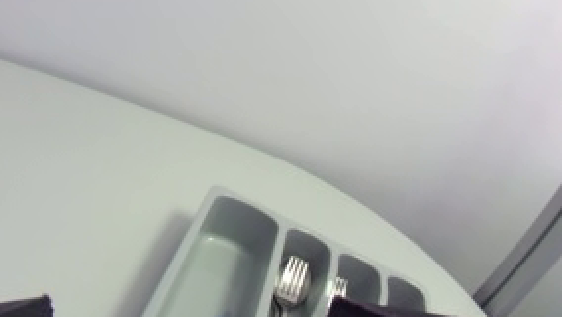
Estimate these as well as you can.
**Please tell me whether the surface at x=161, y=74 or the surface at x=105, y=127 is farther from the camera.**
the surface at x=161, y=74

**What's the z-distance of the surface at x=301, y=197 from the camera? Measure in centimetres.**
67.9 centimeters

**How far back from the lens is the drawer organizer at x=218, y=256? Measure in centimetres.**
47.6 centimeters

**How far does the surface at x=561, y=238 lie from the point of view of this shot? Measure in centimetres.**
59.0 centimeters

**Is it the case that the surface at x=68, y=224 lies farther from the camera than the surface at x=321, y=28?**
no

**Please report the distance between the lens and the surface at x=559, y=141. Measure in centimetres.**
79.6 centimeters

